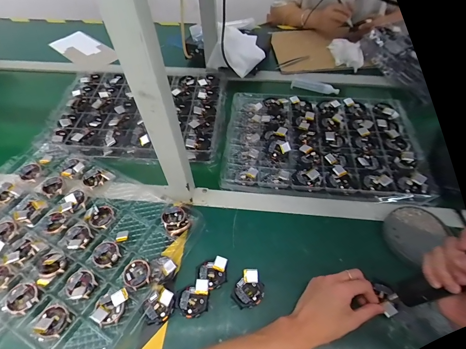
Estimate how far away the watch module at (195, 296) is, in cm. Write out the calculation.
Opposite edges: (197, 279), (197, 317)
True size ~ 6.3 cm
Apparent size = 317 - 279 = 38 px
Focal length ~ 270 px
Depth = focal length * true size / apparent size = 270 * 6.3 / 38 = 44.8 cm
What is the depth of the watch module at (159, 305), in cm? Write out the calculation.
Opposite edges: (158, 285), (158, 324)
True size ~ 6.3 cm
Apparent size = 324 - 285 = 39 px
Depth = focal length * true size / apparent size = 270 * 6.3 / 39 = 43.6 cm
